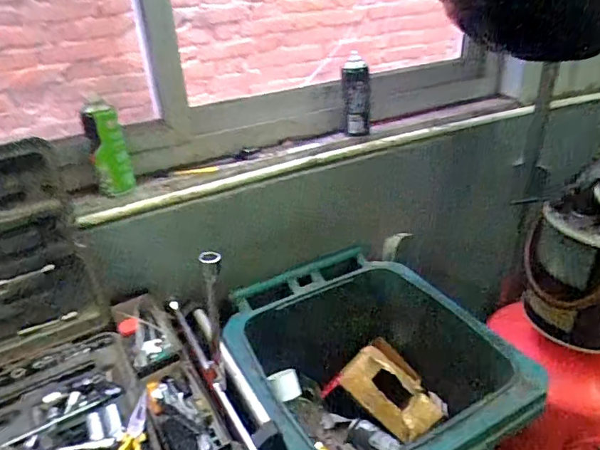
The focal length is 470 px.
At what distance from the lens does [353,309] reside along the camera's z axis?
1.103 m

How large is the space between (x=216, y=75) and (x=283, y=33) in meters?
0.363

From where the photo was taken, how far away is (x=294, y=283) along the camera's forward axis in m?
1.069

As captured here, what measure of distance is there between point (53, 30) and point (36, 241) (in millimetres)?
967

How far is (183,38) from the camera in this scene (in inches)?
66.82

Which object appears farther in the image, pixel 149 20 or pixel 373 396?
pixel 373 396

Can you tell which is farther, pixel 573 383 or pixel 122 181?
pixel 573 383

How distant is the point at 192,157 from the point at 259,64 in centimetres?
118.1

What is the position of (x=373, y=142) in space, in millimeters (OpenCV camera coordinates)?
(171, -194, 1101)

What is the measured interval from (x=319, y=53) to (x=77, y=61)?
1.064 metres

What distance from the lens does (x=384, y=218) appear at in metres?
1.319

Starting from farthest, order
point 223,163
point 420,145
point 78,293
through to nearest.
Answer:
point 420,145 → point 223,163 → point 78,293

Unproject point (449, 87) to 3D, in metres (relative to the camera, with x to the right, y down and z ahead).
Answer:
(0.415, -0.383, 1.309)

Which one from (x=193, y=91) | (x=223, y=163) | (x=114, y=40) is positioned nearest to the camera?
(x=223, y=163)

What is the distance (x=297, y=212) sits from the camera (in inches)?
45.17

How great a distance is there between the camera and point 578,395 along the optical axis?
105.2cm

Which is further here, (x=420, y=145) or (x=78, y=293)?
(x=420, y=145)

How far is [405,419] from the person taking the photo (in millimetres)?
990

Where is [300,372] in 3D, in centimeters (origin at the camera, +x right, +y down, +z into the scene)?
(0.0, 35.3, 113.2)

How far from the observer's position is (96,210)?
87.0 centimetres

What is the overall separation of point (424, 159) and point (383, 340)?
0.499m

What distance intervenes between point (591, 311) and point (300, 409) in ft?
2.210

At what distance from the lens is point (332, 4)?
191.1cm
